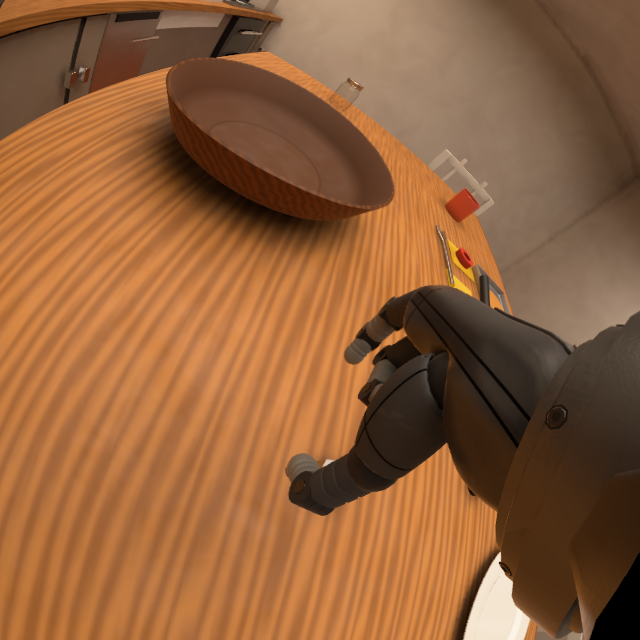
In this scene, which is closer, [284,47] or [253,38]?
[253,38]

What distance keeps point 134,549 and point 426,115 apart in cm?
360.7

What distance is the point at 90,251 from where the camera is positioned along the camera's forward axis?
8.48 inches

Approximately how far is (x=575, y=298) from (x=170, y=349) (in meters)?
3.951

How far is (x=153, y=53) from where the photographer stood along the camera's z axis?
105.3 cm

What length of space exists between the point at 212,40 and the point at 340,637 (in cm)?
277.7

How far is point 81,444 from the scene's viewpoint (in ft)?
0.504

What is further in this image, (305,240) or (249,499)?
(305,240)

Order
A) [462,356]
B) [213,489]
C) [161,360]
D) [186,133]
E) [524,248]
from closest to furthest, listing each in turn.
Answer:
1. [462,356]
2. [213,489]
3. [161,360]
4. [186,133]
5. [524,248]

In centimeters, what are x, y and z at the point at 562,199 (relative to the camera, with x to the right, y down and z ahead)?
(309.9, -154.0, 282.8)

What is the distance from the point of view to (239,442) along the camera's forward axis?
0.226 meters

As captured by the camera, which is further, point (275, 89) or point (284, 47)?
point (284, 47)

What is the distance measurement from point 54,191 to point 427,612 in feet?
2.021

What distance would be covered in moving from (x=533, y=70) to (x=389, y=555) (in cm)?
385.7

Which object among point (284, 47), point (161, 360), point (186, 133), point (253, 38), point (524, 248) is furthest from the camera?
point (524, 248)

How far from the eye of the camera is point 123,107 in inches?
12.17

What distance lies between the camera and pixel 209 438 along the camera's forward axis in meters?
0.214

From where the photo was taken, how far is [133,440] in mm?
179

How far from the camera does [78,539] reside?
0.391 feet

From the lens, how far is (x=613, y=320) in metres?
2.138

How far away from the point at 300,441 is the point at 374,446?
19.5 cm

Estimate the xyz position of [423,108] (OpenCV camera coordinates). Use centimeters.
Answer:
(108.5, -221.8, 254.5)

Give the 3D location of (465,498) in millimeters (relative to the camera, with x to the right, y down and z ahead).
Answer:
(205, 251, 346)
